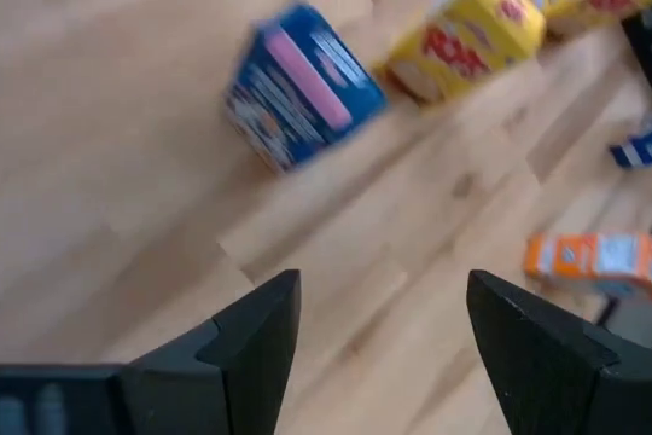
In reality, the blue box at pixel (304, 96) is 68 millimeters wide.
